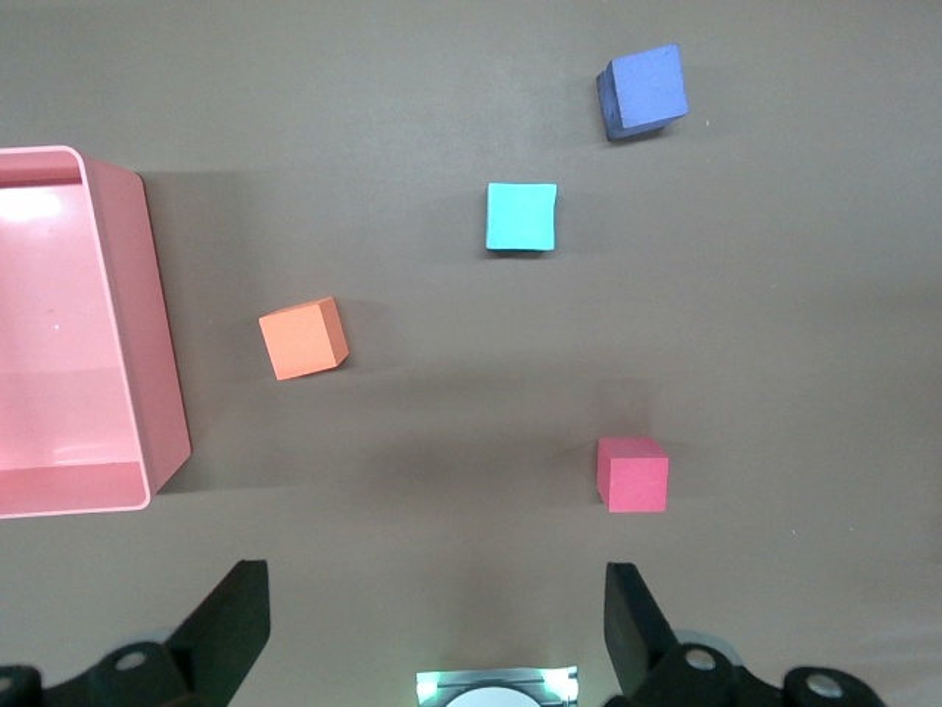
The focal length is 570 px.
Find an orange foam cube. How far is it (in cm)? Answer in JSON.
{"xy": [305, 339], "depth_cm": 53.9}
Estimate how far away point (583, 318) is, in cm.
59.7
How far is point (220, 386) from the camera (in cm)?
60.9
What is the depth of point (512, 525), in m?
0.647
